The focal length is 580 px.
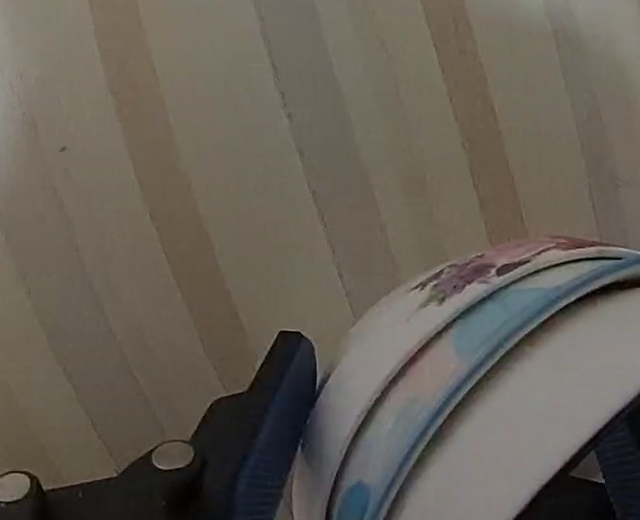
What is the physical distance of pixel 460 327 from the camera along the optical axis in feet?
0.28

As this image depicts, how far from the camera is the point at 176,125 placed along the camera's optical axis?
0.13 meters

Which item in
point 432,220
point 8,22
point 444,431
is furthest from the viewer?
point 432,220

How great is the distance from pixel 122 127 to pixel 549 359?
4.17 inches

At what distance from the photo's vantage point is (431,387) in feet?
0.26

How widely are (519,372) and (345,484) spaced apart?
0.03 metres

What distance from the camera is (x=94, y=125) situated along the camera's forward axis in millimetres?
128

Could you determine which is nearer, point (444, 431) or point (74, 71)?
point (444, 431)

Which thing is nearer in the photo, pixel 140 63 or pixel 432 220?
pixel 140 63

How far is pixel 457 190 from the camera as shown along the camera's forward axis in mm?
155

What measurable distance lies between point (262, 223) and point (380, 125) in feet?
0.13

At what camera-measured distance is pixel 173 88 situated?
131 millimetres

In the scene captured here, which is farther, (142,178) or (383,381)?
(142,178)

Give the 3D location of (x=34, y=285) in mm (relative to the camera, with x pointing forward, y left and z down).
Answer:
(131, 71, 8)

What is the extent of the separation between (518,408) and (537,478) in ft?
0.04

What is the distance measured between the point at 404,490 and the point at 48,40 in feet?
0.39

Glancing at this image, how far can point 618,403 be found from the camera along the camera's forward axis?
0.06 meters

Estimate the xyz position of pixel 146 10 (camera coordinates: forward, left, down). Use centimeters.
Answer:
(12.5, 4.3, -5.7)

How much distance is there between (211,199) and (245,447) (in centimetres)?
6.9

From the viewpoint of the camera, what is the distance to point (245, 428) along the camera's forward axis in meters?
0.09

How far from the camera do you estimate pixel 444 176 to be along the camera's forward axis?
0.15 m

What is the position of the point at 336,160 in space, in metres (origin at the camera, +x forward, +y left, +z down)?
(0.145, -0.004, -0.025)

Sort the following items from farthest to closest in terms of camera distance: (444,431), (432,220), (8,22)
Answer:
(432,220)
(8,22)
(444,431)
